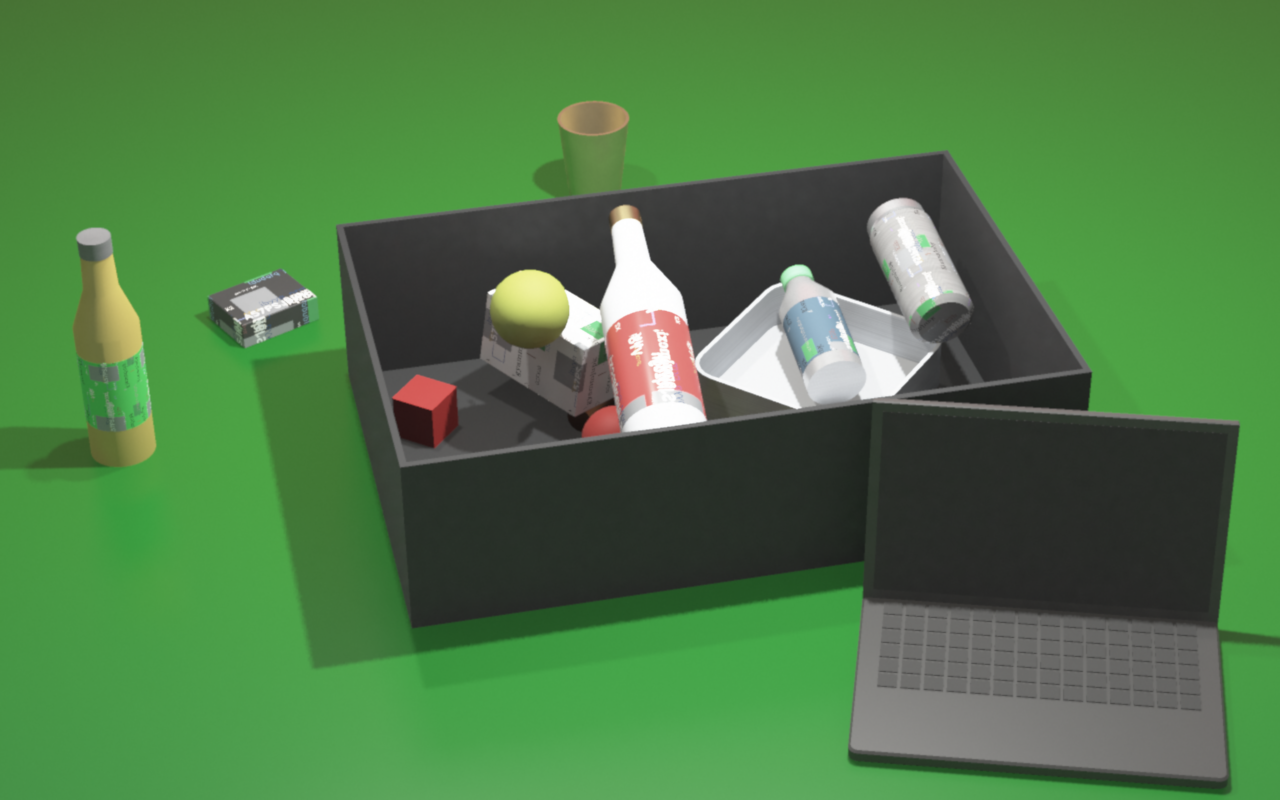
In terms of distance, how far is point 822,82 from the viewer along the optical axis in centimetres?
316.9

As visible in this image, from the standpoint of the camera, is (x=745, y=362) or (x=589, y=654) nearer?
(x=589, y=654)

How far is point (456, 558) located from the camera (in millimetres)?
2327

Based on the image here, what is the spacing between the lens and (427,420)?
2.557 meters

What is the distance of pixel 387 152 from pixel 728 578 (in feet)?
2.781

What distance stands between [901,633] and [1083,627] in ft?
0.507

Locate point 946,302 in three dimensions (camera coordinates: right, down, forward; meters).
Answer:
(0.281, -0.089, 2.527)

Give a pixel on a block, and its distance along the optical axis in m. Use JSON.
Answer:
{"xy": [426, 411], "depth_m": 2.551}

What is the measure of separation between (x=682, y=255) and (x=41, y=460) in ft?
2.102

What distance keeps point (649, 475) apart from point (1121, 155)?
3.058 feet

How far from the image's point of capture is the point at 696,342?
8.912 ft

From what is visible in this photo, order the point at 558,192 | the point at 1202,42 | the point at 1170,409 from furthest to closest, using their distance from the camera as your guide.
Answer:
the point at 1202,42
the point at 558,192
the point at 1170,409

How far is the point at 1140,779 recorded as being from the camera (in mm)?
2184

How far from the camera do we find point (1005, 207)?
293.2 cm

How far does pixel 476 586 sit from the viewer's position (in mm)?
2348

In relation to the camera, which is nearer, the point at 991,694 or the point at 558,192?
the point at 991,694

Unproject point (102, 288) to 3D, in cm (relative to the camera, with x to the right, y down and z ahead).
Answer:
(-48.1, -10.0, 246.5)

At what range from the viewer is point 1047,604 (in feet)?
7.706
